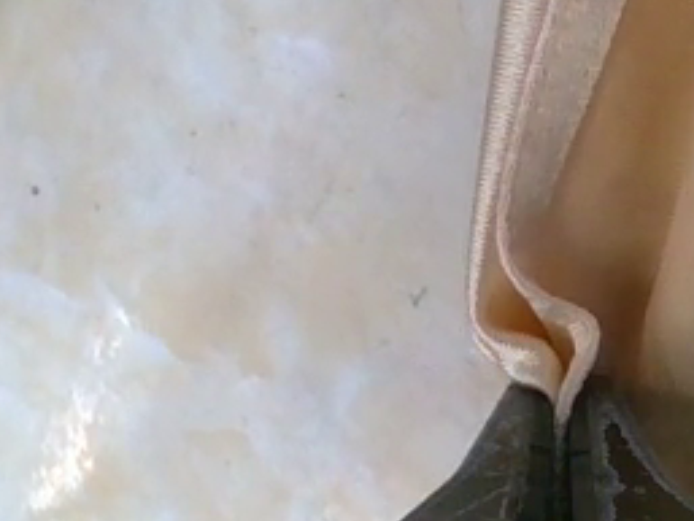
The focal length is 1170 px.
Question: How far away does the spot at (244, 508) sit from the point where this was shot? Answer in a sentence.
Answer: The spot at (244, 508) sits about 19.7 cm away.

Question: Tell me which of the spot at (193, 120) and the spot at (619, 498) sits nearer to the lens. Answer in a sentence.
Answer: The spot at (619, 498) is closer.

Question: Order the spot at (679, 211) and the spot at (122, 330) by distance to the camera: which is closest? Answer in a sentence.
Answer: The spot at (679, 211) sits closer.

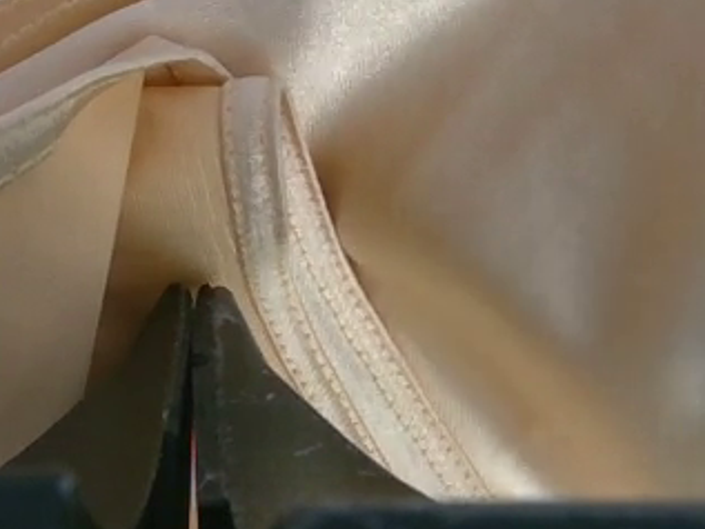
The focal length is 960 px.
Question: How far away does the spot at (227, 381) sit from the point where this was shot? Answer in a sentence.
Answer: The spot at (227, 381) sits about 10.3 cm away.

Question: Tell me which of the spot at (430, 294) and the spot at (14, 367) sits nearer to the lens. Answer in a sentence.
Answer: The spot at (14, 367) is closer.

Question: Order the spot at (450, 487) and the spot at (58, 85) by distance to the camera: which is closest? Answer in a sentence.
Answer: The spot at (58, 85) sits closer.

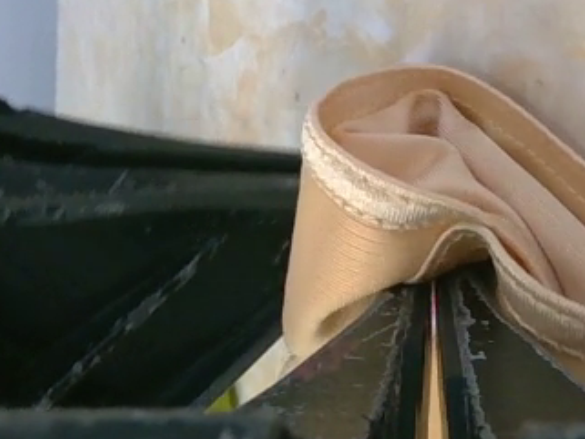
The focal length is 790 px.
Question: How far away does the spot at (458, 296) sit from the point where this was shot? Answer in a sentence.
Answer: The spot at (458, 296) sits about 11.3 cm away.

Question: Tell me which of the spot at (418, 348) and the spot at (420, 93) sits nearer to the lens. Answer in a sentence.
Answer: The spot at (418, 348) is closer.

Question: Order the spot at (447, 15) and the spot at (540, 13) by distance to the camera: which is closest? Answer in a sentence.
Answer: The spot at (540, 13) sits closer.

